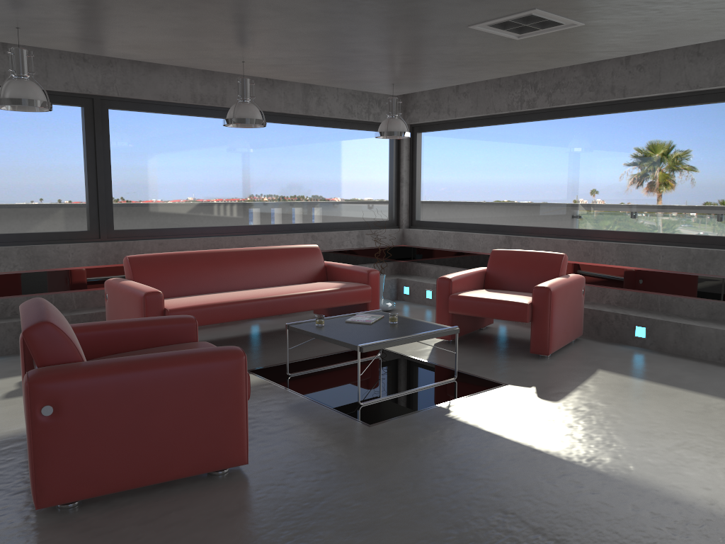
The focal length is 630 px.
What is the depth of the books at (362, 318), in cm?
531.5
